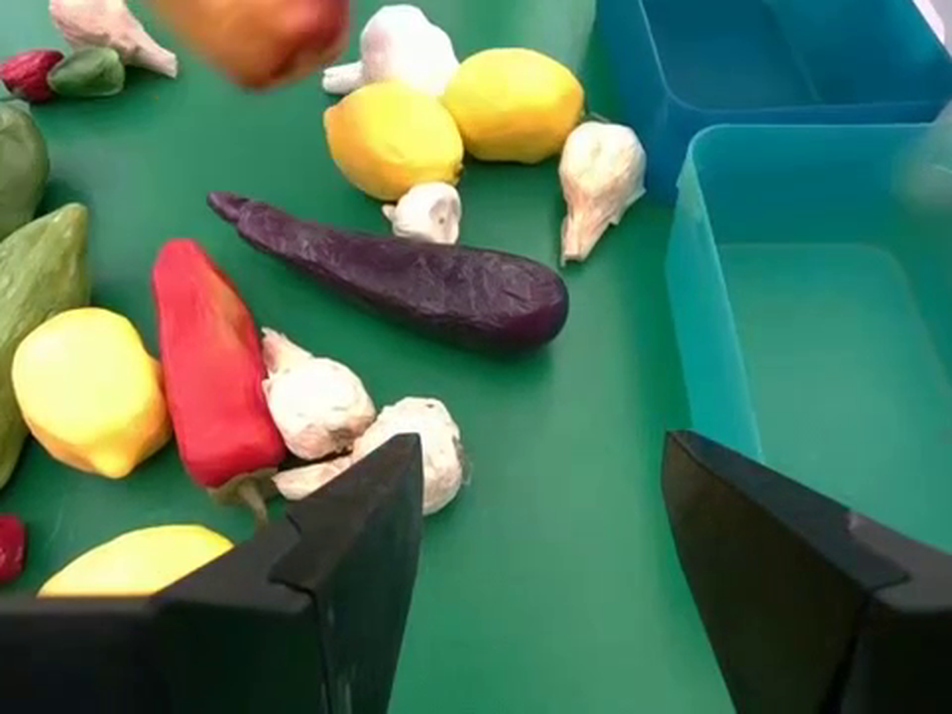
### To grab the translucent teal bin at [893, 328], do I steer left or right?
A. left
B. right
B

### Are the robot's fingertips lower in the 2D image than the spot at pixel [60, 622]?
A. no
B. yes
A

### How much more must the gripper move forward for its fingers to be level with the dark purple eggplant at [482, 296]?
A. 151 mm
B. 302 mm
A

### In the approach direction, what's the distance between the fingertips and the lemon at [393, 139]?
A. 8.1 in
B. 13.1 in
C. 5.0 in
A

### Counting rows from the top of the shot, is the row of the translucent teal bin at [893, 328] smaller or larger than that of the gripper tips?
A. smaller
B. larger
A

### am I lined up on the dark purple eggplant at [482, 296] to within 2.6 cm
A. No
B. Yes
B

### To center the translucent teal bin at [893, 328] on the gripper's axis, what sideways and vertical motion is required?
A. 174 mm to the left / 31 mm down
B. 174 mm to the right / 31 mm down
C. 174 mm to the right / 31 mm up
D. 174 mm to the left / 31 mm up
B

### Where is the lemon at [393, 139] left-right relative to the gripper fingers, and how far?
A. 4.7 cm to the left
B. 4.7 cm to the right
A

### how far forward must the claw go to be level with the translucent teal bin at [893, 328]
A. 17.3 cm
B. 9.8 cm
A

